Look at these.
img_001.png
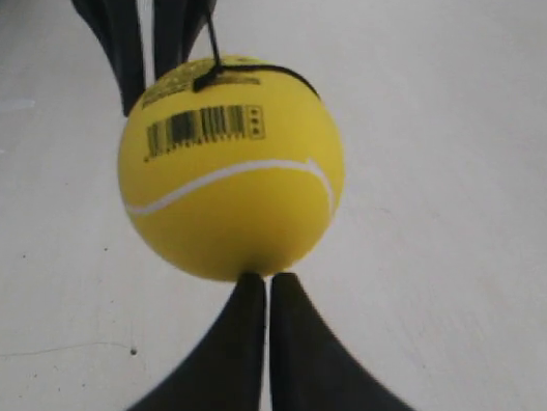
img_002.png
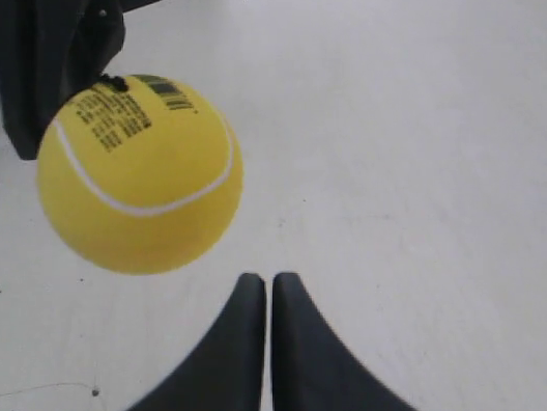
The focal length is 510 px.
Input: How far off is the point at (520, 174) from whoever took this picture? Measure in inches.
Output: 12.7in
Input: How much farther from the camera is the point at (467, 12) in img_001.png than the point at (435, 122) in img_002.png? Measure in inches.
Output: 8.4in
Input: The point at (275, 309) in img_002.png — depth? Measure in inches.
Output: 3.9in
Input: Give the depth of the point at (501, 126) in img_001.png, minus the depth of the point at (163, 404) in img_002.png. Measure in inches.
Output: 14.0in
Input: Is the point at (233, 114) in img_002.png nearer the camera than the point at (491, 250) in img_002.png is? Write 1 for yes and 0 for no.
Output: 0
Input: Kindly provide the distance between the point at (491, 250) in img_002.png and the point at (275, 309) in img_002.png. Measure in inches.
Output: 8.6in
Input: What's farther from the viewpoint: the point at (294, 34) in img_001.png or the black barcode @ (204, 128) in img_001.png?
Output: the point at (294, 34) in img_001.png
